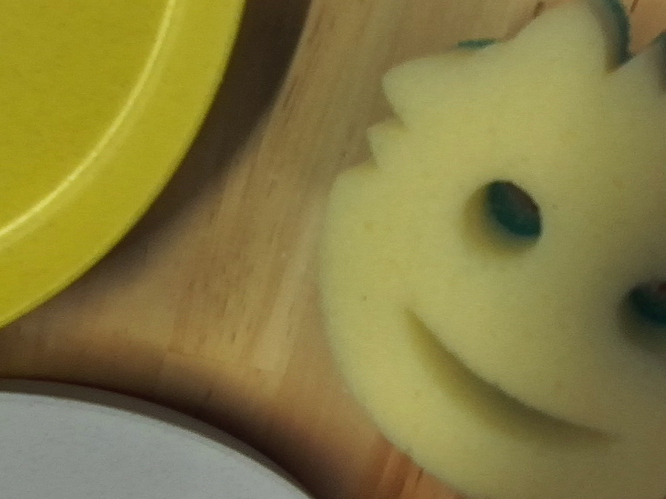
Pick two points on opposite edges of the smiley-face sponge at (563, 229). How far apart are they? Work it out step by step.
Real size ≈ 9.1 cm
Opposite edges: (437, 476), (662, 37)
Apparent size = √((662 − 437)² + (476 − 37)²) = 493 px
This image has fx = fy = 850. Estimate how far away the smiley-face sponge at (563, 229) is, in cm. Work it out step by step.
Distance = focal length × real size / apparent size = 850 × 9.1 / 493 = 15.7 cm
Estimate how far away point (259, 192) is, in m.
0.232
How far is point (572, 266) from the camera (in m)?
0.153
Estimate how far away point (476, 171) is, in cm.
14.8
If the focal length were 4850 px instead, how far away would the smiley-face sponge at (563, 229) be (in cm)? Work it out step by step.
Distance = focal length × real size / apparent size = 4850 × 9.1 / 493 = 89.5 cm
